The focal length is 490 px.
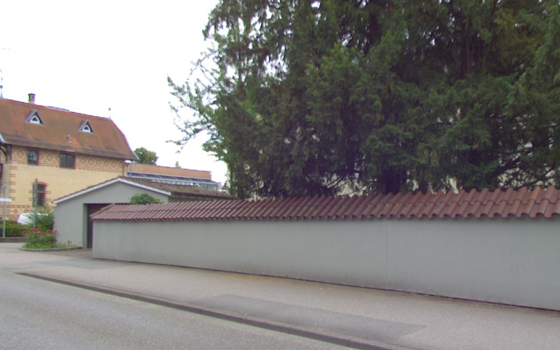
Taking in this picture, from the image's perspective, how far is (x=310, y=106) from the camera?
1149 centimetres

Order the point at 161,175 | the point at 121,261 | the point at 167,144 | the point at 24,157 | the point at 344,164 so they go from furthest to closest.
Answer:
the point at 161,175 → the point at 24,157 → the point at 167,144 → the point at 121,261 → the point at 344,164

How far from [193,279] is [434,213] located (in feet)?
20.1

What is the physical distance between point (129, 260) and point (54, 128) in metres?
36.7

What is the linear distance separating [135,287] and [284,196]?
4715mm

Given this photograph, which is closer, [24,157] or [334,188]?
[334,188]

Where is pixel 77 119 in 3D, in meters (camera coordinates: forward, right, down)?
(50.83, -19.76, -5.25)

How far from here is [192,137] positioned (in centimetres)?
2332

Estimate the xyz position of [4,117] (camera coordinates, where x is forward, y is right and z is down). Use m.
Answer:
(44.93, -23.51, -4.72)

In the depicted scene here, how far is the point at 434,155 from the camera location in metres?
9.09

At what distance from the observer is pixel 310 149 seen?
10.9 metres

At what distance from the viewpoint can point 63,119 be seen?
4953 centimetres

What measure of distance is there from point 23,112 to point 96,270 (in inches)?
1494

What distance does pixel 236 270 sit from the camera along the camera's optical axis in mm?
12090

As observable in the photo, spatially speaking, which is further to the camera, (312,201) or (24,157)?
(24,157)

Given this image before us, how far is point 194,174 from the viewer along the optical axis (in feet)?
256

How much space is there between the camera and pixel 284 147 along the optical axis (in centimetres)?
1136

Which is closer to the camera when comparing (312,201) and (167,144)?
(312,201)

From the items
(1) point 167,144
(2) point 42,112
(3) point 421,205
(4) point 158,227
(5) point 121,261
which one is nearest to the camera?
(3) point 421,205

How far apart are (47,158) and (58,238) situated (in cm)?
2409

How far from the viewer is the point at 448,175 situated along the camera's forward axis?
986cm

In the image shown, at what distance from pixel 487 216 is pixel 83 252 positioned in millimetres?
20097

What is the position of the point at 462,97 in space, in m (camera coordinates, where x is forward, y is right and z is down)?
(9.17, 3.44, -1.42)
